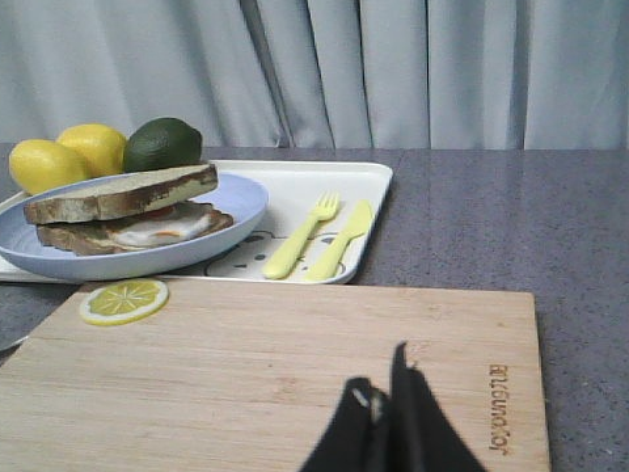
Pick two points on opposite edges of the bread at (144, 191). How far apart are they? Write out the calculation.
Actual span ~ 16.1 cm
Edges: (26, 218), (217, 175)
Span in the image = sqrt((217 - 26)**2 + (218 - 175)**2) = 196 px
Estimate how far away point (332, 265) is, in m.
0.510
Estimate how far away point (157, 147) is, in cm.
66.7
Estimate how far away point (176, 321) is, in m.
0.432
